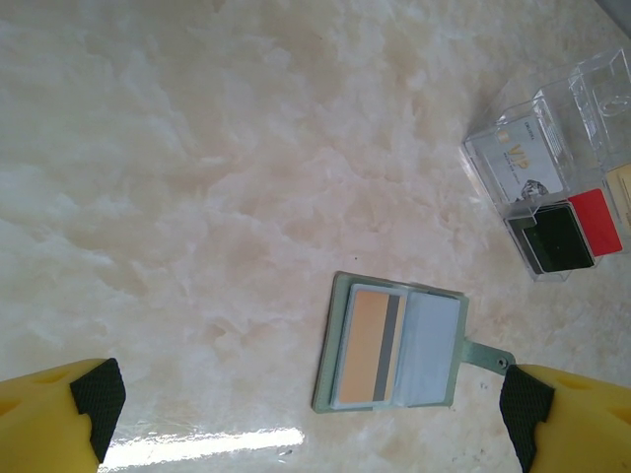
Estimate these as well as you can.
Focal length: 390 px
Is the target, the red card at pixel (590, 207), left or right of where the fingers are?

Right

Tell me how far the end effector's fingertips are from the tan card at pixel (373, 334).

Approximately 22.1 centimetres

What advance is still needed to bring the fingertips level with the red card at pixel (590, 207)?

Approximately 28.4 centimetres

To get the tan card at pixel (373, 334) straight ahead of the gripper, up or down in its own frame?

Down

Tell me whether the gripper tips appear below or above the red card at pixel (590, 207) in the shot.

Below

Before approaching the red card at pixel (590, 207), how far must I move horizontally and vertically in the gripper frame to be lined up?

Right by 27.2 centimetres and down by 6.4 centimetres

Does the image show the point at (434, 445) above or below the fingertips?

Below

